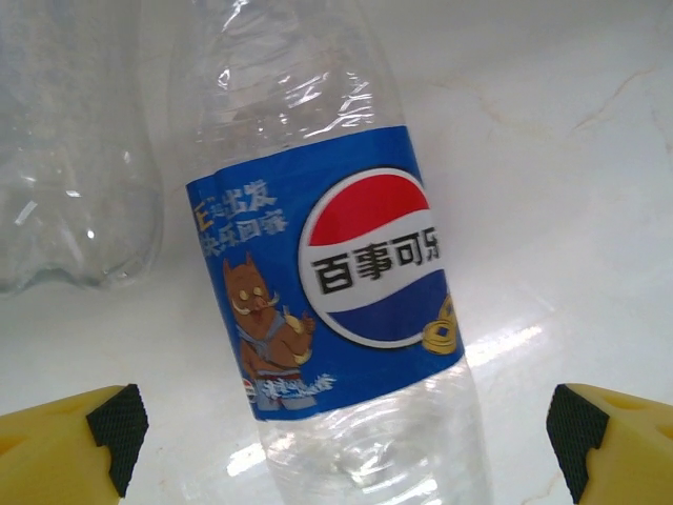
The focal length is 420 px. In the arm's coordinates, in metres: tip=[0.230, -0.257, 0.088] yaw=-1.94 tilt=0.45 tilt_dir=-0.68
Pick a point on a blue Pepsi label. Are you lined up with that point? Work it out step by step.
Blue Pepsi label: at (326, 283)
Going straight down, the gripper lands at: (329, 368)
Offset right in the picture: about -0.001 m
Offset up in the picture: about 0.025 m
Picture right, in the arm's axes = (cos(yaw), sin(yaw)) = (cos(-1.94), sin(-1.94)) = (-0.361, -0.933)
Picture up, in the arm's axes = (-sin(yaw), cos(yaw)) = (0.933, -0.361)
Move = offset right * picture right + offset up * picture up = -0.001 * (-0.361, -0.933) + 0.025 * (0.933, -0.361) = (0.024, -0.008) m
Goal = tip + move = (0.230, -0.257) + (0.024, -0.008) = (0.254, -0.265) m
Length of the move = sqrt(0.024^2 + (-0.008)^2) = 0.025 m
Lined up (within 0.02 m)? 0.025 >= 0.02, so no
